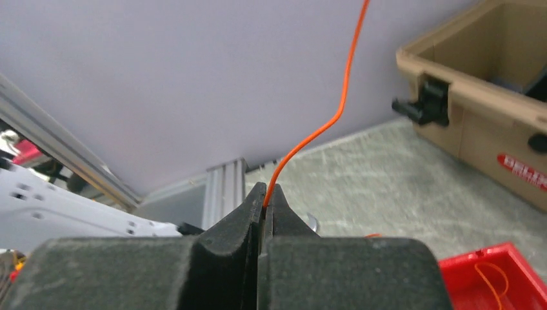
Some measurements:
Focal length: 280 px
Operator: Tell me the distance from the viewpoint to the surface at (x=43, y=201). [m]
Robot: Estimated at 0.258 m.
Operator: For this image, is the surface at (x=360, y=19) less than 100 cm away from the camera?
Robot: yes
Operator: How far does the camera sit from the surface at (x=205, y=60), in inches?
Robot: Somewhere near 19.4 in.
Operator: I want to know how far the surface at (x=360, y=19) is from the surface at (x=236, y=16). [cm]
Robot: 20.3 cm
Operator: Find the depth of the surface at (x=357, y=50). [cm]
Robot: About 51.0 cm.
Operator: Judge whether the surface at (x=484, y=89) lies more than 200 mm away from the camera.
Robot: yes
